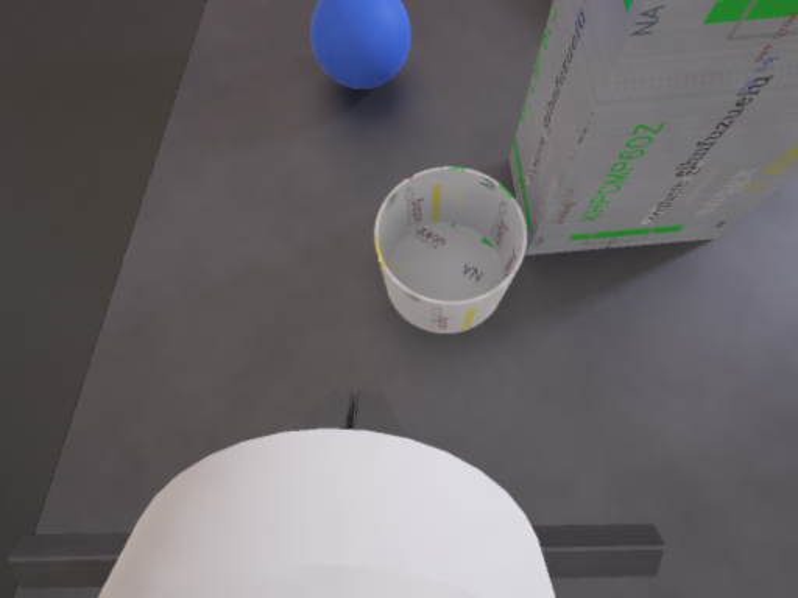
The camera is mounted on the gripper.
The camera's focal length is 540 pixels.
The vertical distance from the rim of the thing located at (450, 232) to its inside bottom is 5 cm.
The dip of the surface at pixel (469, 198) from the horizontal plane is 88 degrees.
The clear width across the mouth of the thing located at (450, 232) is 6 cm.
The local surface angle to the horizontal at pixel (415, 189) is 88 degrees.
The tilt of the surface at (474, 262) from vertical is 90 degrees.
